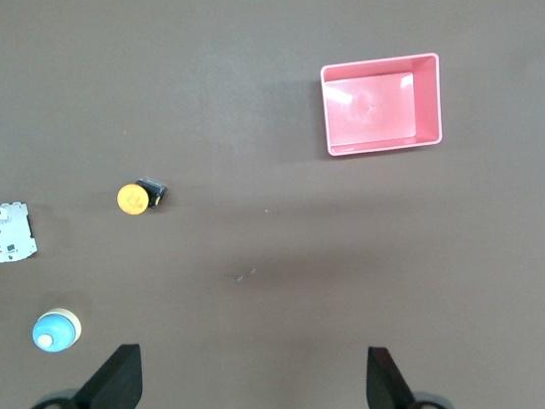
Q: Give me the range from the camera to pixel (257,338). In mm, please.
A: 603 mm
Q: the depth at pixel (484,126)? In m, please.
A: 0.544 m
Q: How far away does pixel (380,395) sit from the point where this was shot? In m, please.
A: 0.125 m
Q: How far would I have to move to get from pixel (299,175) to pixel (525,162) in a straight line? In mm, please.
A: 333 mm
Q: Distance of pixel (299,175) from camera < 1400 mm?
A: Yep
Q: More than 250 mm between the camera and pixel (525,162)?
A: Yep
